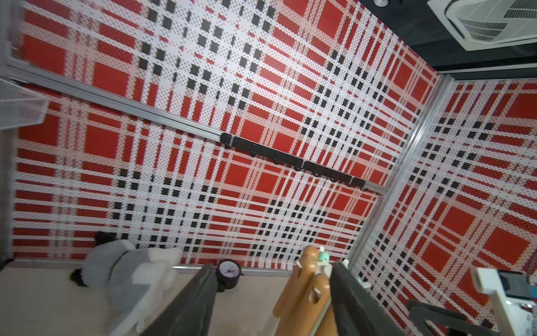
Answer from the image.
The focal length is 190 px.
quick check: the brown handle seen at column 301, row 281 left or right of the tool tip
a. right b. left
a.
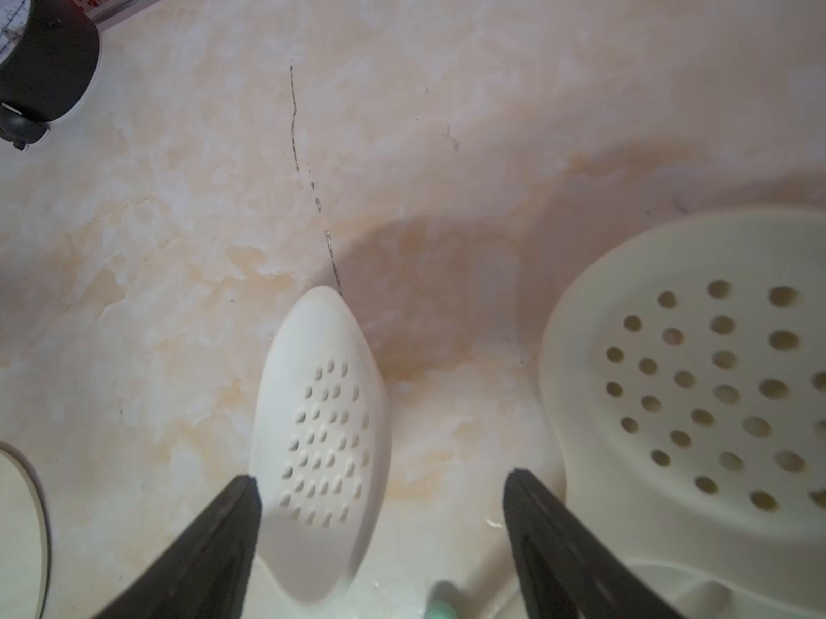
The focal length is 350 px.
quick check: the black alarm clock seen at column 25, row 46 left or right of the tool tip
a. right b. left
b.
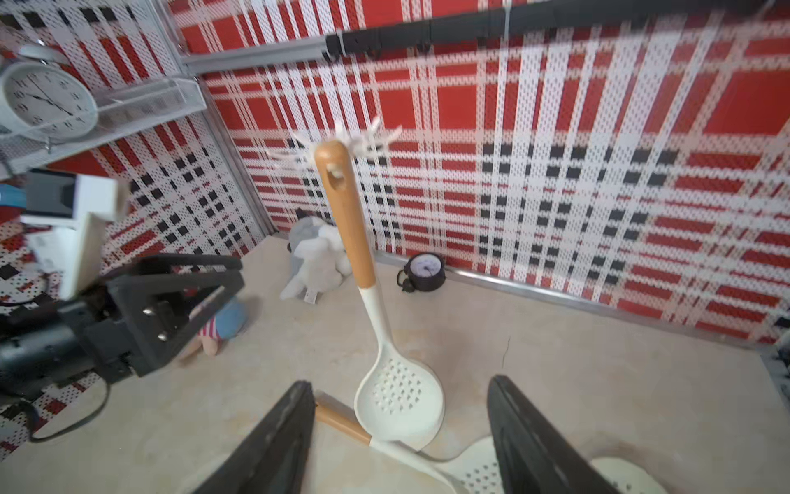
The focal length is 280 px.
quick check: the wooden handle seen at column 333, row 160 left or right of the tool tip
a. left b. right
a.
